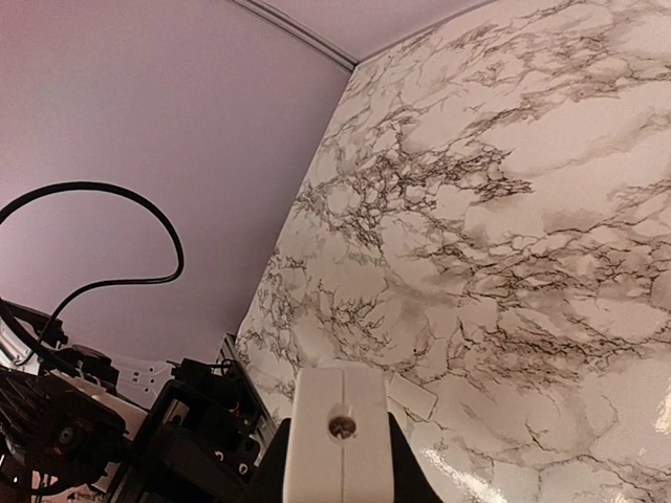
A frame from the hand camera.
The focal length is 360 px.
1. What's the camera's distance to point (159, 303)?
Its depth is about 73.0 cm.
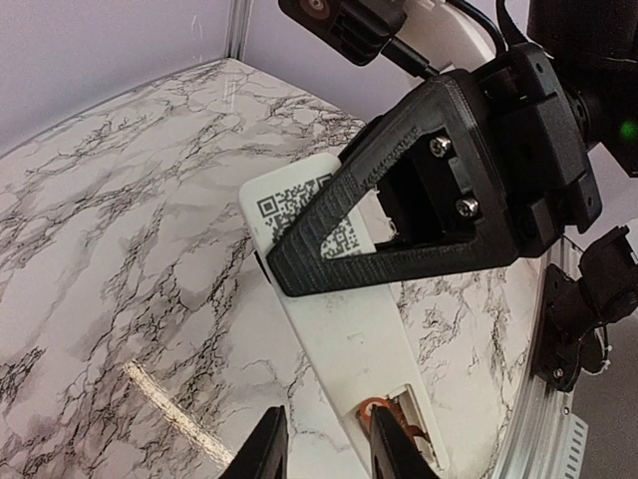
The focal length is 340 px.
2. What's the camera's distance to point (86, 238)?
Its depth is about 28.9 cm.
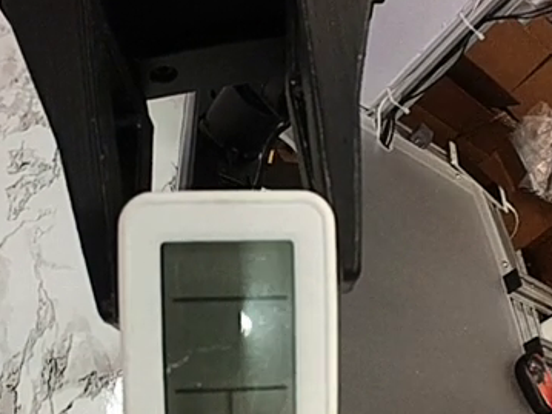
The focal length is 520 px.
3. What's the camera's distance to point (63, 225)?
Its depth is about 34.4 cm.
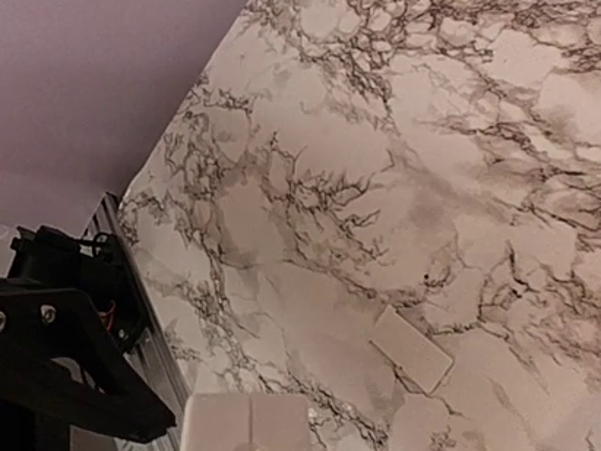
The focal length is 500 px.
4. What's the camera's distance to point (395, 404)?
Its depth is about 28.4 cm.
